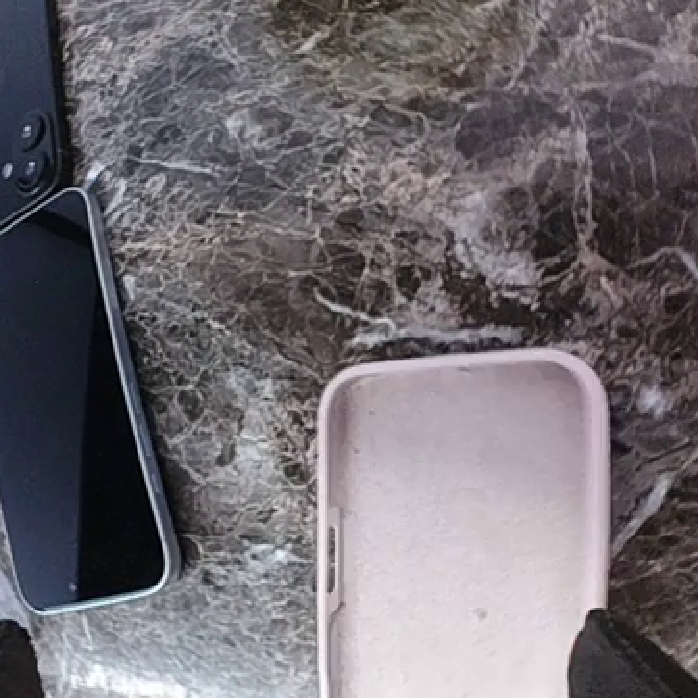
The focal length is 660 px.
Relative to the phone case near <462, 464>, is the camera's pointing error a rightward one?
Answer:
no
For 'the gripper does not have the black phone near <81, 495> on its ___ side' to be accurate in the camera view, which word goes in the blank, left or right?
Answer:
right
